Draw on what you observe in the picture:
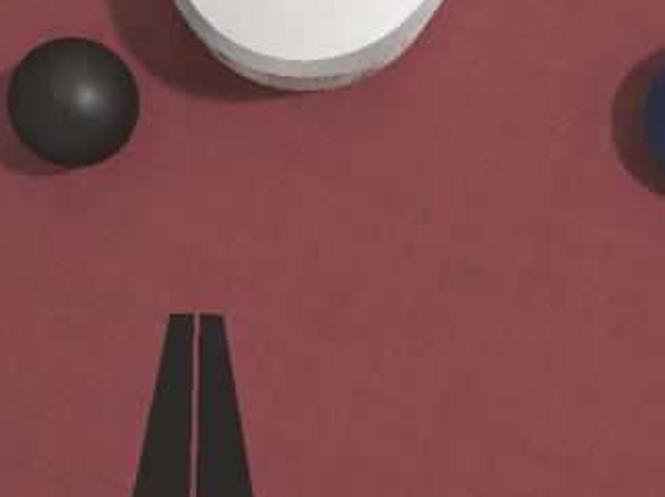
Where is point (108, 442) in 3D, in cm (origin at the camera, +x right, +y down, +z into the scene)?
(-7.5, 6.5, 22.9)

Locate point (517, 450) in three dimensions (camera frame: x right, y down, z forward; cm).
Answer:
(5.5, 6.2, 23.3)

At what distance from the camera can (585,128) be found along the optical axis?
22.5 centimetres

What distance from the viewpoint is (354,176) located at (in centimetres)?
22.4

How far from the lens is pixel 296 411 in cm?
23.0

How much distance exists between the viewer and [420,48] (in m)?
0.221

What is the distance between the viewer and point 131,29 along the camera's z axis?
0.217 meters

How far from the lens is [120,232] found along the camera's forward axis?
22.3cm

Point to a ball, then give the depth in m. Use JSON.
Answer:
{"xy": [73, 102], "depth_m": 0.181}

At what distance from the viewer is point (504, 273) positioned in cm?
22.8

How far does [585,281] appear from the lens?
9.01 inches
